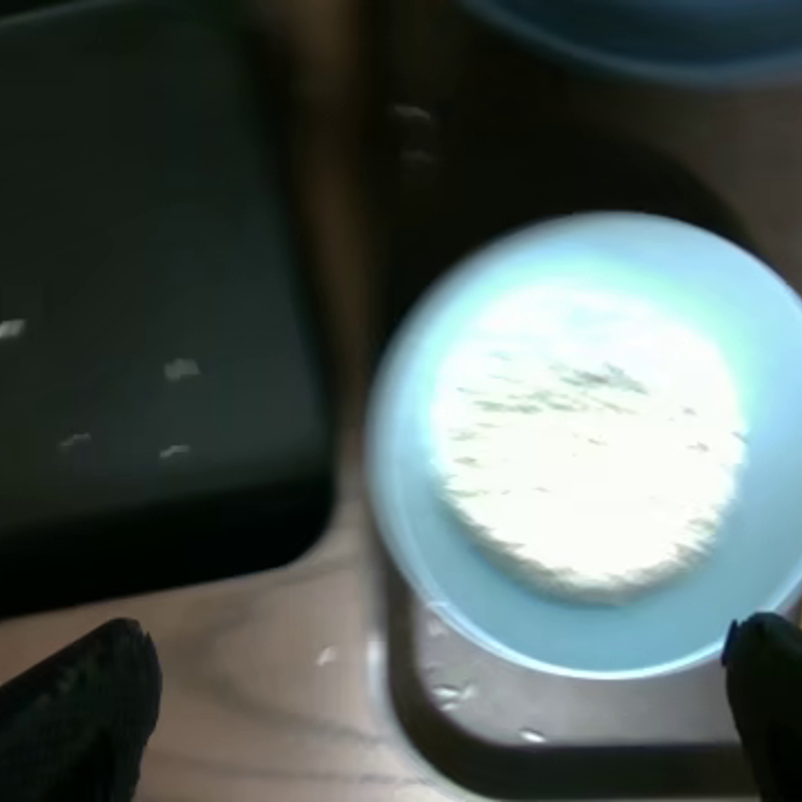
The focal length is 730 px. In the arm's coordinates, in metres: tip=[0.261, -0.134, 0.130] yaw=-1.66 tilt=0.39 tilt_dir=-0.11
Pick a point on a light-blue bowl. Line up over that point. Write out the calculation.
Light-blue bowl: at (644, 255)
Where the gripper would land: (428, 486)
Offset right in the picture ≈ 0.057 m
Offset up in the picture ≈ 0.066 m
Picture right, in the arm's axes = (cos(yaw), sin(yaw)) = (cos(-1.66), sin(-1.66)) = (-0.089, -0.996)
Picture up, in the arm's axes = (-sin(yaw), cos(yaw)) = (0.996, -0.089)
Move = offset right · picture right + offset up · picture up = 0.057 · (-0.089, -0.996) + 0.066 · (0.996, -0.089) = (0.061, -0.063) m
Goal = tip + move = (0.261, -0.134) + (0.061, -0.063) = (0.322, -0.197) m
Length of the move = √(0.061² + (-0.063)²) = 0.088 m
Lined up to begin with (within 0.02 m)? 0.088 ≥ 0.02, so no
